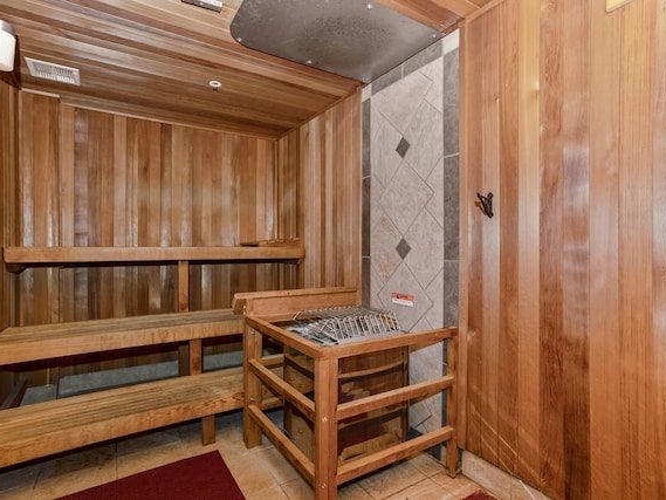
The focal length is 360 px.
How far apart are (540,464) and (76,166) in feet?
10.7

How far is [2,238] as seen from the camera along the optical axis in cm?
194

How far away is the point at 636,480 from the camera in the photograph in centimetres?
116

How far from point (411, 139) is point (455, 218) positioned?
53cm

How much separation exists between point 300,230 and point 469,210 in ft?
5.22

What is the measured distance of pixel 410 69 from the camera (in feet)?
6.37

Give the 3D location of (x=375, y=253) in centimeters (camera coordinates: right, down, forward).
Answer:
(25, 2, 217)

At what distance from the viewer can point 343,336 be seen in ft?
5.35

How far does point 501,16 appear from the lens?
1514 millimetres

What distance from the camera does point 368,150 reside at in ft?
7.31

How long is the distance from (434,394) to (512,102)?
54.8 inches

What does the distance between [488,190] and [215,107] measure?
2.01m

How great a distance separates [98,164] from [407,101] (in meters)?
2.29

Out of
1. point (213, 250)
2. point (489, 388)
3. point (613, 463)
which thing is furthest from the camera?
point (213, 250)

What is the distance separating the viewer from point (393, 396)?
1490 mm

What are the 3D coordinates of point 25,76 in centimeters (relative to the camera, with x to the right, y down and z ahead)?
(-188, -105, 213)

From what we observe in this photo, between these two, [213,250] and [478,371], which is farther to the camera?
[213,250]

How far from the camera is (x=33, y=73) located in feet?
6.78

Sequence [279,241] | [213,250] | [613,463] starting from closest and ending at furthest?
[613,463] → [213,250] → [279,241]

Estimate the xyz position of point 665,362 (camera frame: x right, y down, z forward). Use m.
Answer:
(0.99, 0.34, 1.10)

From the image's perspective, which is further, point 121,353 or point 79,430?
point 121,353

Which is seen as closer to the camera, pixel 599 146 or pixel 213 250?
pixel 599 146

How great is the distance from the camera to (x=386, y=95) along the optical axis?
6.85ft
